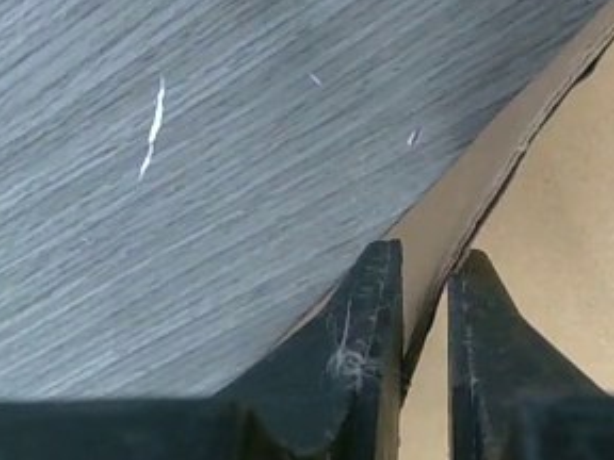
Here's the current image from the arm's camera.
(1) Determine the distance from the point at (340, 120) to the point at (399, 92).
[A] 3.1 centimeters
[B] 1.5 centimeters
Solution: B
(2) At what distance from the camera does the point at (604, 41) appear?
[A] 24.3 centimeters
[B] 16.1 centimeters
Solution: B
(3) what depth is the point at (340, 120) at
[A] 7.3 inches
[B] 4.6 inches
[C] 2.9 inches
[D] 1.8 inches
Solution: A
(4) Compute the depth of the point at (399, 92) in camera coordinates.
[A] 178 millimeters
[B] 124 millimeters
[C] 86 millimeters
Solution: A
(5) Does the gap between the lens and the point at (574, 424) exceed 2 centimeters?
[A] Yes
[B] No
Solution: A
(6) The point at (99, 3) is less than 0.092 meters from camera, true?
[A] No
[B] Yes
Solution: A
